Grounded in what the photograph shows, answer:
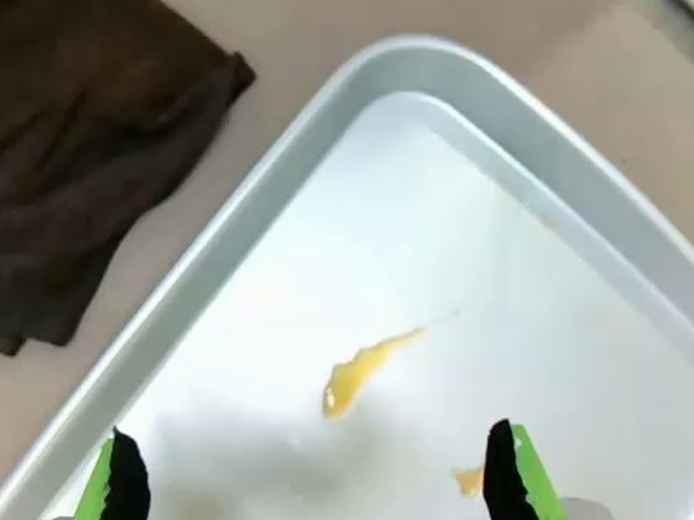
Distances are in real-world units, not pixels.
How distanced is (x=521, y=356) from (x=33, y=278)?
205mm

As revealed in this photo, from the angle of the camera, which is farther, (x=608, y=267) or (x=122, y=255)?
(x=608, y=267)

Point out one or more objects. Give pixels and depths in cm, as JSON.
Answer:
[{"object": "tray", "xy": [566, 221], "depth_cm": 28.7}]

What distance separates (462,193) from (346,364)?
0.091 meters

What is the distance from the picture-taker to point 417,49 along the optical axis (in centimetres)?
25.8

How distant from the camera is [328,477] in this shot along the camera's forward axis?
0.797 ft

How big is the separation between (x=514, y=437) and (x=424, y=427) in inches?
5.42

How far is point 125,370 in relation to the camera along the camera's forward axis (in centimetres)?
21.6

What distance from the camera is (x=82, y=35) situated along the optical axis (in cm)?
23.9

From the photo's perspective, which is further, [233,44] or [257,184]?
[233,44]

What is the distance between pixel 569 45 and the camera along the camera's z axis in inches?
12.19

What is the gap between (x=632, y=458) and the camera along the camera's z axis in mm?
275

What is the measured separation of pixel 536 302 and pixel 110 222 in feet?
0.608

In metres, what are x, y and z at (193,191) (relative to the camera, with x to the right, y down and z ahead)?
(-0.062, -0.028, 0.251)

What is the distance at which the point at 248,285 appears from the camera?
0.248 meters

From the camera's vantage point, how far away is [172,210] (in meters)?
0.248

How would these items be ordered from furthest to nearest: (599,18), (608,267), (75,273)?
(599,18) → (608,267) → (75,273)

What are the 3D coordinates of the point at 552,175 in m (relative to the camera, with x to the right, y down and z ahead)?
(0.096, -0.039, 0.284)
